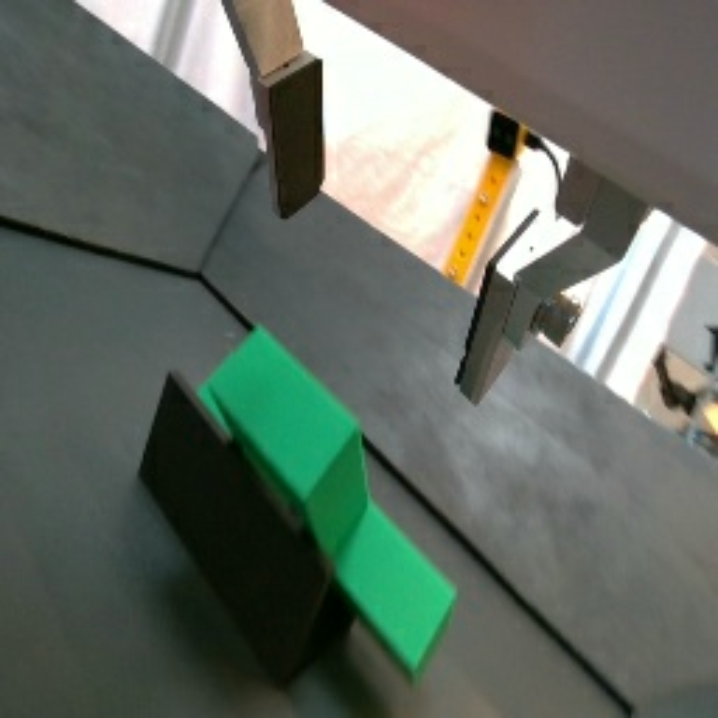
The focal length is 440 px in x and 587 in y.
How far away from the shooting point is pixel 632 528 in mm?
373

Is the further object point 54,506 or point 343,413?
point 54,506

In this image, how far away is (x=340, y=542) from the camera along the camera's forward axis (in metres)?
0.203

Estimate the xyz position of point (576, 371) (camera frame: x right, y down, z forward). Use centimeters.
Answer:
(23.5, 0.7, 45.5)

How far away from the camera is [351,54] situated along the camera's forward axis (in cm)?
70.3

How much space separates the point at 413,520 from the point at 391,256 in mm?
273

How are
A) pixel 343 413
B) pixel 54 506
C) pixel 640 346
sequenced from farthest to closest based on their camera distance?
pixel 640 346 → pixel 54 506 → pixel 343 413

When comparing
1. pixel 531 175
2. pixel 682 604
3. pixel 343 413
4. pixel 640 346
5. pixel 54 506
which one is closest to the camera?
pixel 343 413

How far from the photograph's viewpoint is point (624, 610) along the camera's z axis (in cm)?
34.2

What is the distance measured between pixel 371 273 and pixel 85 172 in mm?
320

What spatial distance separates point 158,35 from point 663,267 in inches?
39.06

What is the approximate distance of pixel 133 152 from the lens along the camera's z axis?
19.62 inches

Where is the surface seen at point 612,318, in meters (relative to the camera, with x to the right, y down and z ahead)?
(0.301, -0.038, 0.500)

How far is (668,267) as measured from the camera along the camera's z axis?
0.484 meters

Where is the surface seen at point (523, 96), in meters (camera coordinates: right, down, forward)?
(0.027, -0.031, 0.068)

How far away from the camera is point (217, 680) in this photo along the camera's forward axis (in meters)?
0.174

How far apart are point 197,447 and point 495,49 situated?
190 mm

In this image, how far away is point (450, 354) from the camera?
47.6 centimetres

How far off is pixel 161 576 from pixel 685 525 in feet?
1.348

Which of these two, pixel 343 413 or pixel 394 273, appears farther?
pixel 394 273

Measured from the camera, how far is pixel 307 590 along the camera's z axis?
0.180 metres

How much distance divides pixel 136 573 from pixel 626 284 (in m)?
0.530

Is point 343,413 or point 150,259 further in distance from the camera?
point 150,259
